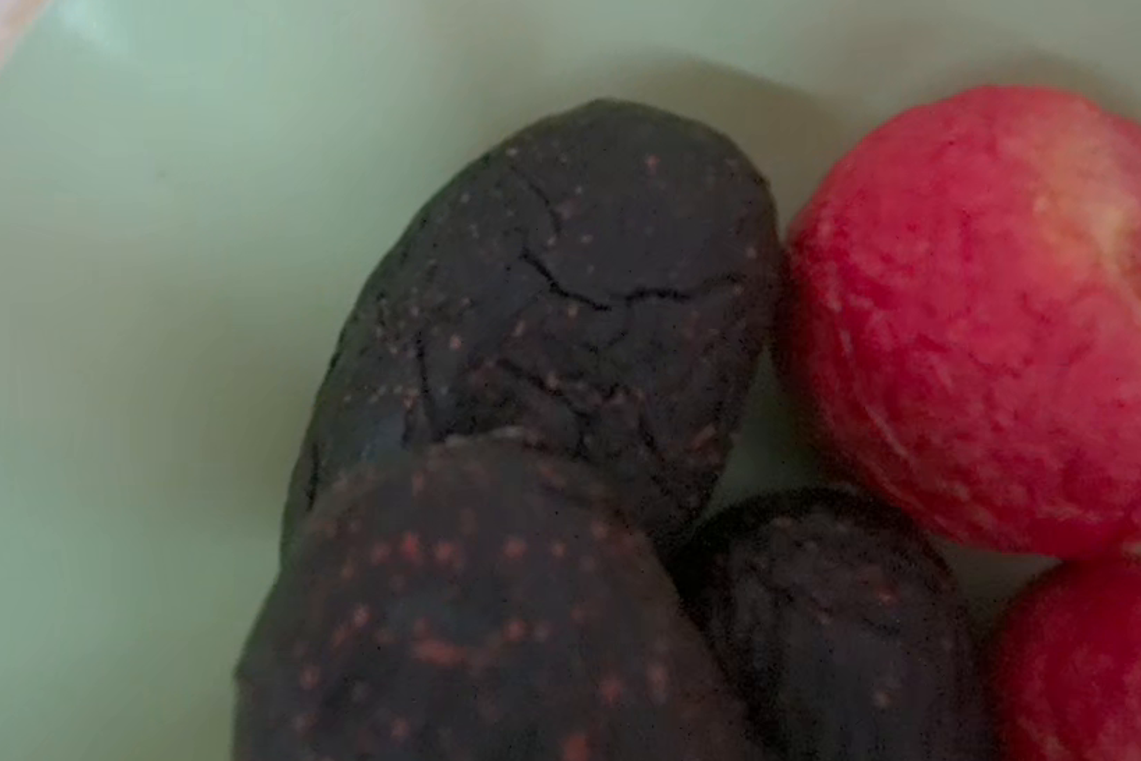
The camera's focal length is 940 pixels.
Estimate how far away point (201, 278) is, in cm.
12.1
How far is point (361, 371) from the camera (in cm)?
11.2
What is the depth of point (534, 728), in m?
0.065
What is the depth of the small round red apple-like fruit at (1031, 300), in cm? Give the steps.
True size ~ 5.3 cm
Edge pixels: (1008, 549), (1051, 90)
Apparent size = sqrt((1051 - 1008)**2 + (549 - 90)**2) = 461 px
Depth = focal length * true size / apparent size = 940 * 5.3 / 461 = 10.8 cm
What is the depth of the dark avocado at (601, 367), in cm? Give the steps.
True size ~ 4.9 cm
Edge pixels: (358, 296), (742, 409)
Apparent size = sqrt((742 - 358)**2 + (409 - 296)**2) = 400 px
Depth = focal length * true size / apparent size = 940 * 4.9 / 400 = 11.5 cm
